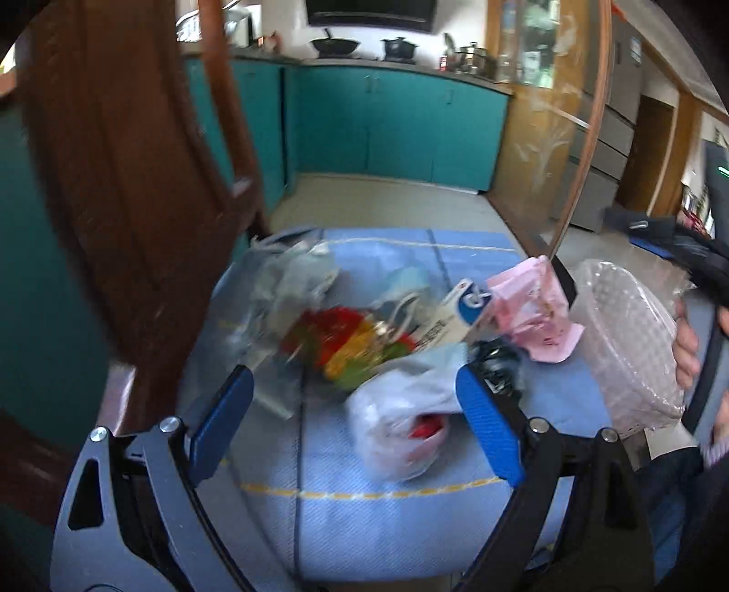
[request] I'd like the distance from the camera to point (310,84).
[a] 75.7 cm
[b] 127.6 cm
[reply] b
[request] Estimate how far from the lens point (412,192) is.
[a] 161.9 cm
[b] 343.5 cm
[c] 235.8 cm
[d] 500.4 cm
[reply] a
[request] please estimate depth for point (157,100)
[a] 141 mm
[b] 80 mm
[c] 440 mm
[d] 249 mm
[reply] a
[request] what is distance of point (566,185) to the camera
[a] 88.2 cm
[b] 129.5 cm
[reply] a
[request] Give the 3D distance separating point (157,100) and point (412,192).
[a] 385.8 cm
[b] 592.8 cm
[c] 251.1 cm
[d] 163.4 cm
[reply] d
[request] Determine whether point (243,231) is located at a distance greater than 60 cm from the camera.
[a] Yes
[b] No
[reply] b
